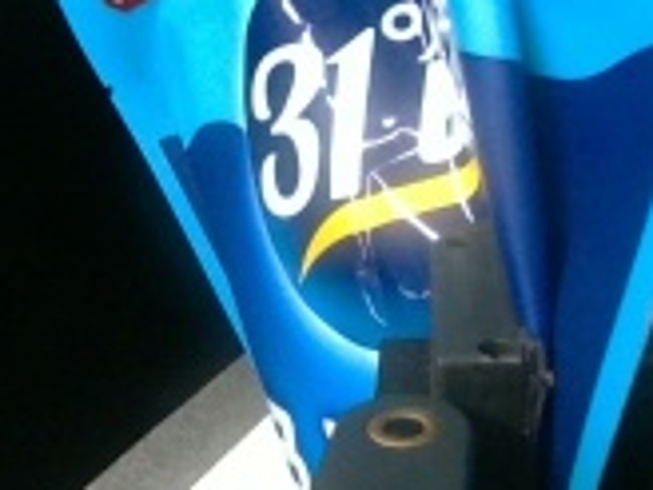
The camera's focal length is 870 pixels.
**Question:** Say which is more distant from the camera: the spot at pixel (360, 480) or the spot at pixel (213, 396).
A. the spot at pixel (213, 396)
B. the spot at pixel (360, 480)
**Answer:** A

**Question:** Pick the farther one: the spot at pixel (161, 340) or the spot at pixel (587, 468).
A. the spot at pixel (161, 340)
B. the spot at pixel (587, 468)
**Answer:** A

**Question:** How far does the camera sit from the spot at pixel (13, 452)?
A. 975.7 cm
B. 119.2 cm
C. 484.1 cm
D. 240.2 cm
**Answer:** B

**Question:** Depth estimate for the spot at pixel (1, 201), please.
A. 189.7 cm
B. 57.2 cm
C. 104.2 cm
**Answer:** C

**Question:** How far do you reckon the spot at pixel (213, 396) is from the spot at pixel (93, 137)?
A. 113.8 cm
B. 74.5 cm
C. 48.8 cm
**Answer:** C

